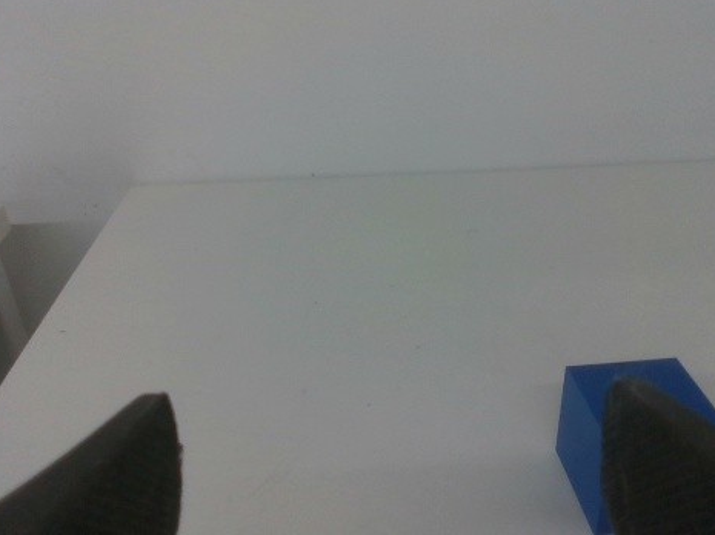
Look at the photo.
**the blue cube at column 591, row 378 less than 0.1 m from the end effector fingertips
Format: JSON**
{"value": false}

